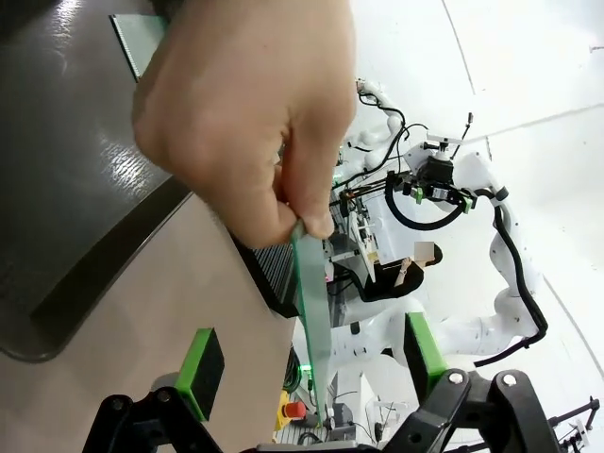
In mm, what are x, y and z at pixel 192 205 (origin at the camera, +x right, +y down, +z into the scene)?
(-153, -37, 458)

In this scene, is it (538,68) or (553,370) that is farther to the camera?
(538,68)

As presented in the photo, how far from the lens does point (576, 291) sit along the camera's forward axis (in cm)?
270.3

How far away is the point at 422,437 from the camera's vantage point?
78mm

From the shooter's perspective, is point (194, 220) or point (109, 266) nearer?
point (109, 266)

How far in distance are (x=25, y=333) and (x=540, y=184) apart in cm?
520.7

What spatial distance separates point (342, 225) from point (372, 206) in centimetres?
27.7

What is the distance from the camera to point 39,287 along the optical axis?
208 mm

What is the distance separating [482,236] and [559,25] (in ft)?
10.127

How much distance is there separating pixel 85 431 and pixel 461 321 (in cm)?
85.9

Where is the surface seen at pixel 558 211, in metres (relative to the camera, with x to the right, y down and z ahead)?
(3.526, -0.271, 3.780)

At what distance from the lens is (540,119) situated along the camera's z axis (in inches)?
138.12

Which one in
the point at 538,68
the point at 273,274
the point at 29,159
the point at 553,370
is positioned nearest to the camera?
the point at 29,159

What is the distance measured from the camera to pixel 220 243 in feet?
1.651

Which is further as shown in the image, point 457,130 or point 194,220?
point 457,130

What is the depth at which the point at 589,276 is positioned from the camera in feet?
8.967

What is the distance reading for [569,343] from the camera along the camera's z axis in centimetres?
231.2

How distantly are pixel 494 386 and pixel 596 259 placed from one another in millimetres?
4293

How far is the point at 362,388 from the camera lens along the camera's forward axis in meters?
1.236

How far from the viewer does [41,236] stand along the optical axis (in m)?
0.222

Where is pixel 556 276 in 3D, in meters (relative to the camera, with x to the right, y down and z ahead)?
(2.783, 0.497, 2.996)

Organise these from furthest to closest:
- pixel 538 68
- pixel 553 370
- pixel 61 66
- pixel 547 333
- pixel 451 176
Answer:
pixel 538 68 > pixel 547 333 > pixel 553 370 > pixel 451 176 > pixel 61 66

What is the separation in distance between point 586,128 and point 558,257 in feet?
6.538
